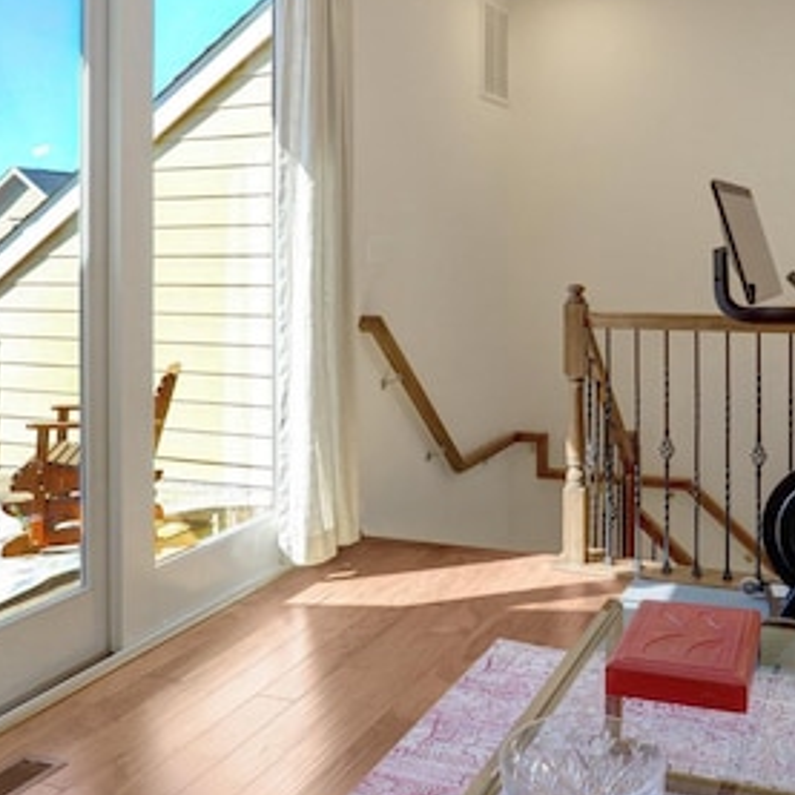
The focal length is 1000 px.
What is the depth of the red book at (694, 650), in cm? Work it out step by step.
Edge pixels: (613, 647), (757, 663)
Physical span ≈ 23.7 cm
Span in the image = √((757 − 613)² + (663 − 647)²) = 145 px
Distance from the camera = focal length × physical span ÷ span in the image = 1000 × 23.7 ÷ 145 = 163.4 cm
